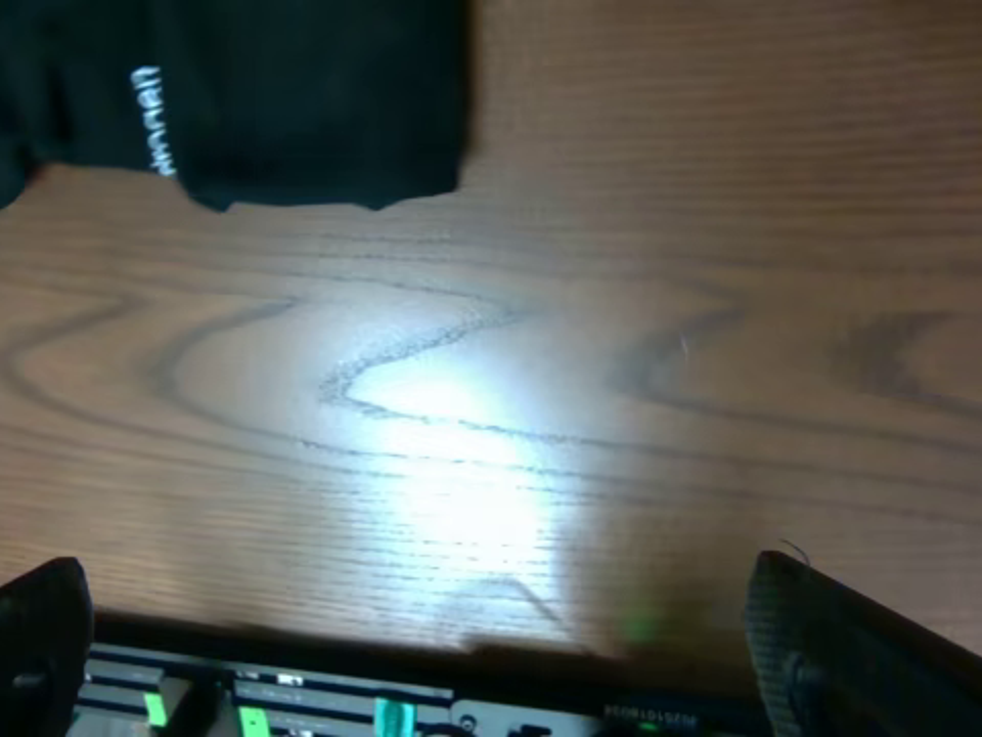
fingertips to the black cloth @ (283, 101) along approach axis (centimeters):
22
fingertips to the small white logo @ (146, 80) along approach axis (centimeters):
24
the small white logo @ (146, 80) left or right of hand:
left
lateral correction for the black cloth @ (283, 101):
left
